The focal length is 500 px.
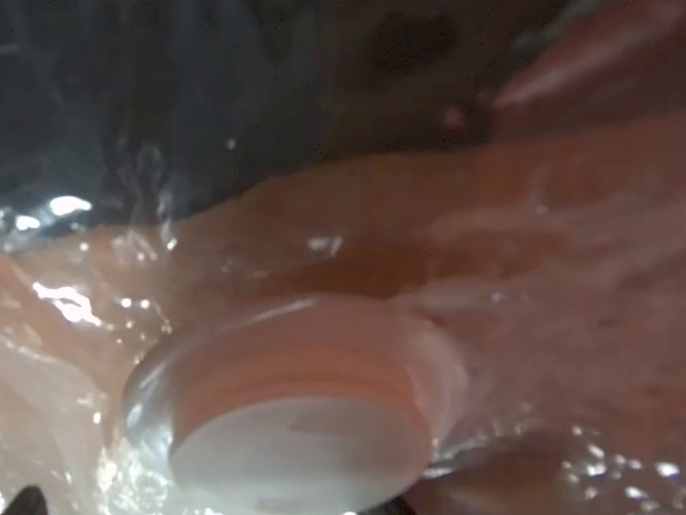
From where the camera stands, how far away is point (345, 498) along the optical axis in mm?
92

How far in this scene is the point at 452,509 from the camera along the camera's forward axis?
0.332 ft

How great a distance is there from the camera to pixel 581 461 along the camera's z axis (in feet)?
0.318

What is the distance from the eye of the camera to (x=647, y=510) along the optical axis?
97 millimetres

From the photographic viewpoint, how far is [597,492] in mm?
98

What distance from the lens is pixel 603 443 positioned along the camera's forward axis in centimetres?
9.6
